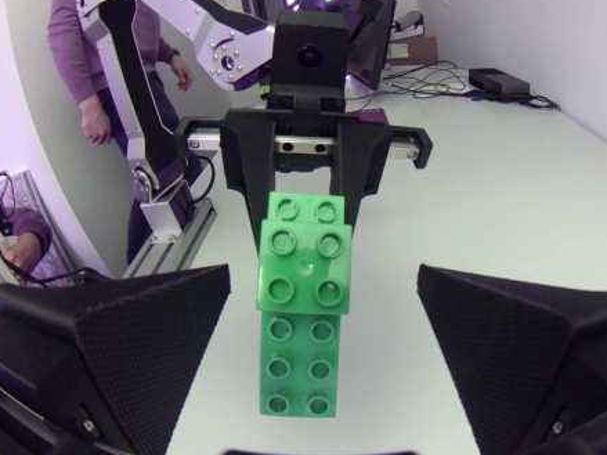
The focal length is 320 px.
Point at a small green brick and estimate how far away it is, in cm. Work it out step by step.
Pixel: (304, 271)
Endpoints: (260, 265), (349, 269)
Size in the image = √((349 - 260)² + (269 - 265)²) = 89 px
Actual size ≈ 3.3 cm
Distance from the camera = focal length × actual size / size in the image = 320 × 3.3 / 89 = 11.9 cm
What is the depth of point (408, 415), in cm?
21.5
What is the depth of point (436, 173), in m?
0.54
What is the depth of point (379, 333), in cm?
29.6
